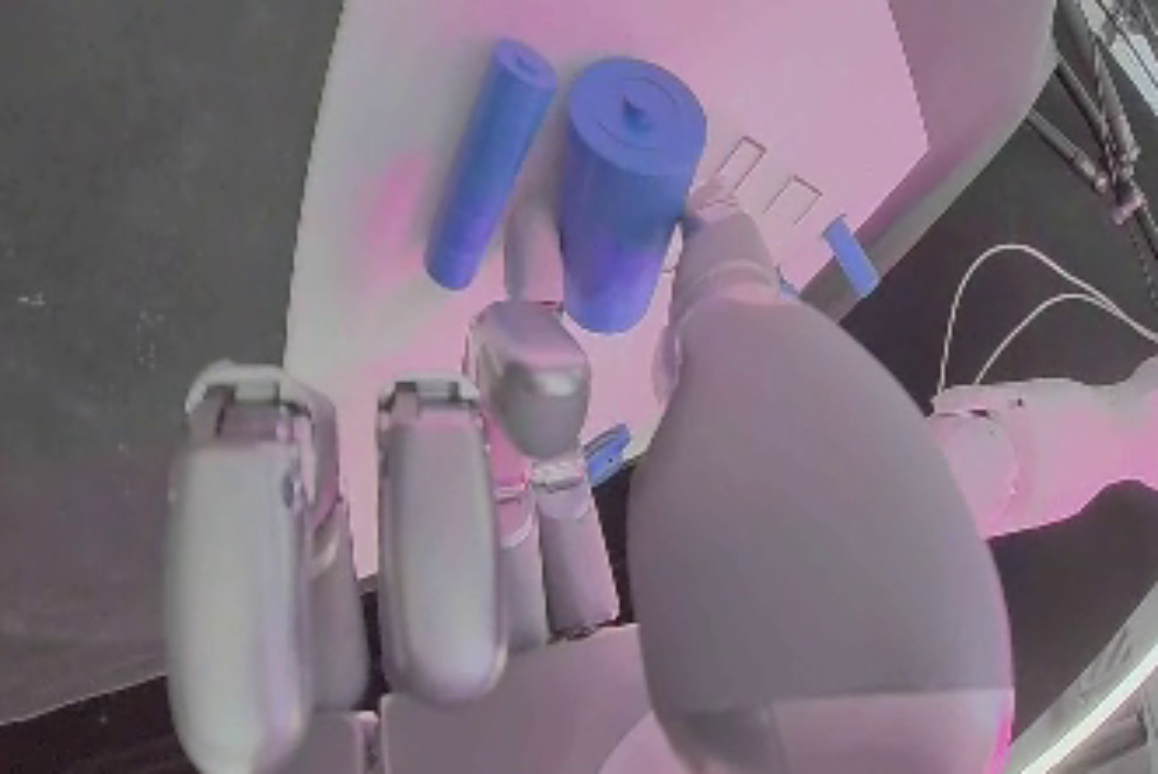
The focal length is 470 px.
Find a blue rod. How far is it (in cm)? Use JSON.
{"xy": [491, 155], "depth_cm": 9.4}
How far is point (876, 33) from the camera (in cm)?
16.8
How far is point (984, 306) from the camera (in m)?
0.582
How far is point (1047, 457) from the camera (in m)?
0.331
